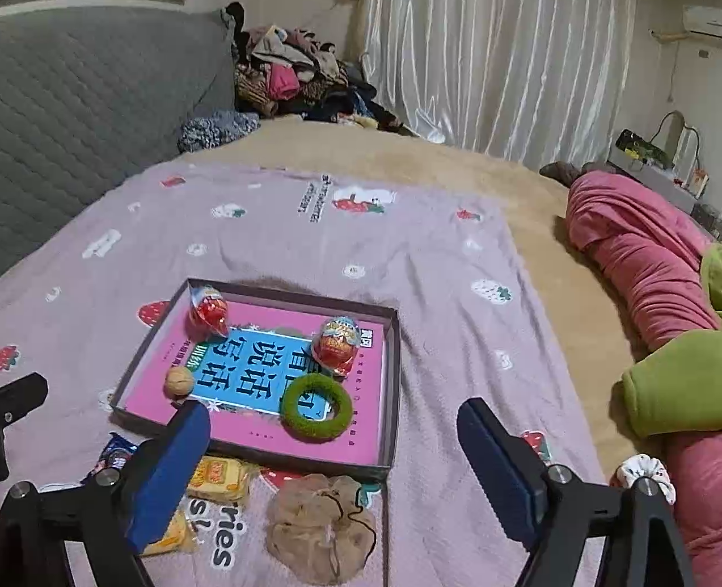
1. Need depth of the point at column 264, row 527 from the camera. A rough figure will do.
25 centimeters
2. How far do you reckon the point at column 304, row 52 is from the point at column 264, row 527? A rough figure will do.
209 centimeters
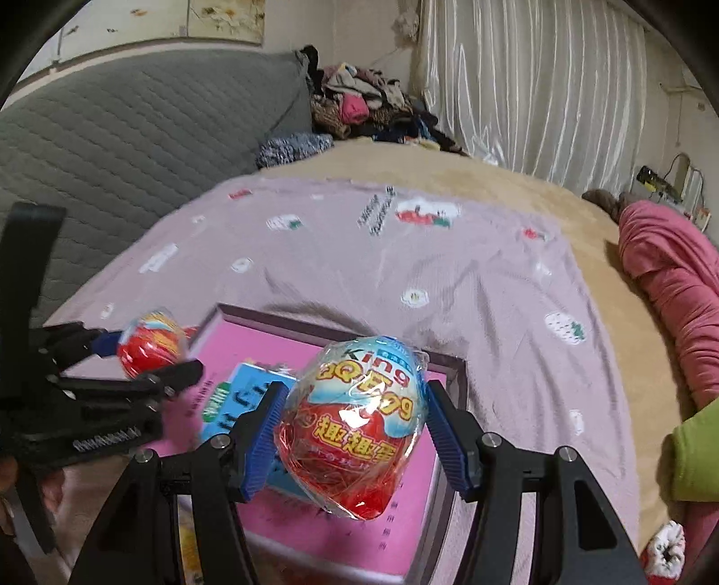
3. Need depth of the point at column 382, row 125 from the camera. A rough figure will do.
134 centimeters
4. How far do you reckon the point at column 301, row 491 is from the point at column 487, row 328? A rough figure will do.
28 centimeters
